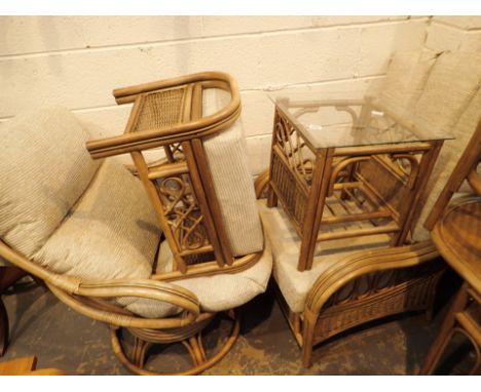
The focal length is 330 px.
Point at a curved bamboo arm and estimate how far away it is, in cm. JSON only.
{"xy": [177, 129], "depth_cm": 73.6}
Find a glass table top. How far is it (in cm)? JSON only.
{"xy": [350, 119], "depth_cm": 107.1}
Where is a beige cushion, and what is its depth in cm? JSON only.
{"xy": [231, 179], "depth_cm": 84.4}
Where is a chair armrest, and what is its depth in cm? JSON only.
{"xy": [137, 291], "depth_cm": 85.3}
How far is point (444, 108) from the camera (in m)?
1.031
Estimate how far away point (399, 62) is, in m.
1.233
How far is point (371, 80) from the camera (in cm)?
133.8
